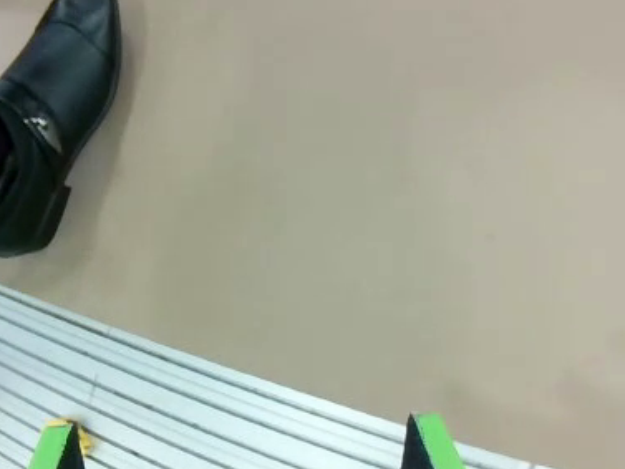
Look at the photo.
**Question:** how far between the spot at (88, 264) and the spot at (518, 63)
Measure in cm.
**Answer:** 40.9 cm.

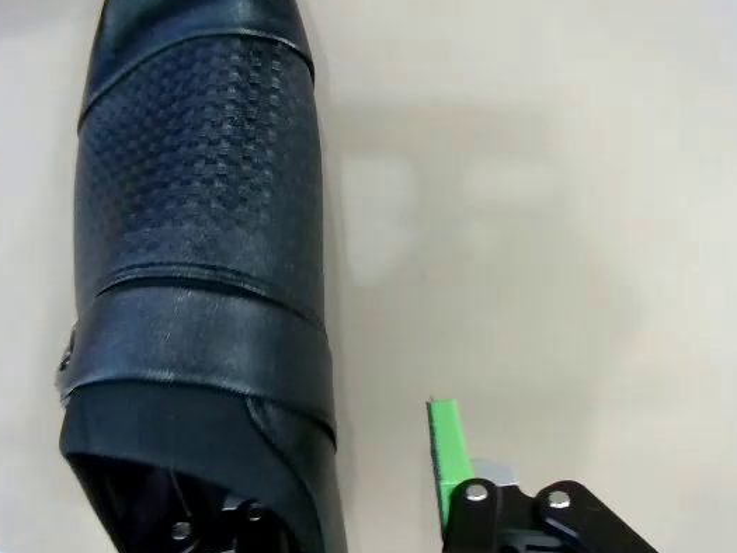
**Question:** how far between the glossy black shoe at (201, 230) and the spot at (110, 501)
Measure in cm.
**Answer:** 7.1 cm.

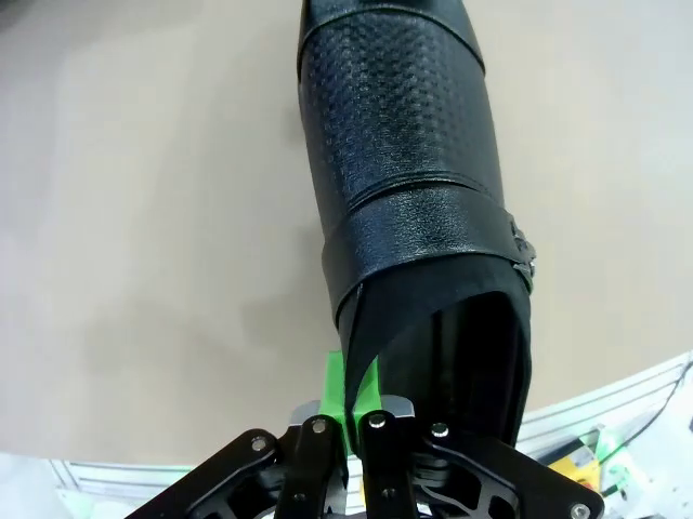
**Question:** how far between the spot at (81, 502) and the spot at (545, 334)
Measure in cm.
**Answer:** 64.5 cm.

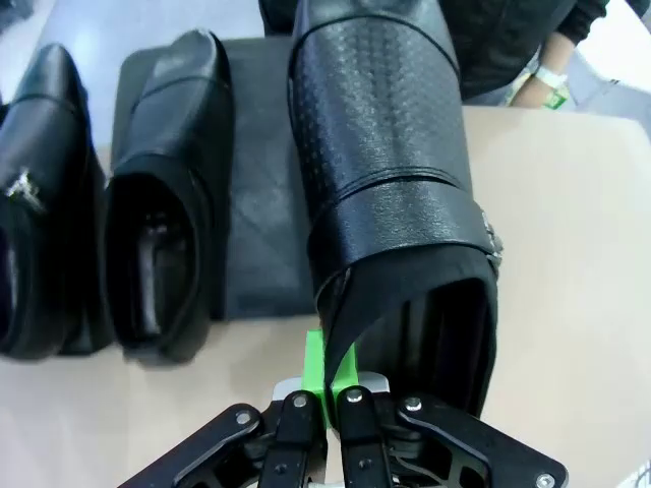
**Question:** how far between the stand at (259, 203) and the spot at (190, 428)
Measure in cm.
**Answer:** 22.5 cm.

